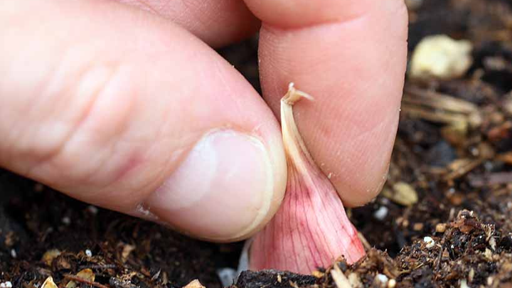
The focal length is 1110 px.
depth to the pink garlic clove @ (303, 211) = 14 cm
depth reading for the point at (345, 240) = 14 cm
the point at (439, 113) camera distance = 17 cm
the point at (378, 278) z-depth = 13 cm
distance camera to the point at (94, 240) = 14 cm
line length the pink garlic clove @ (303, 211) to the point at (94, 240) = 3 cm
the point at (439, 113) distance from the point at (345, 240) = 4 cm
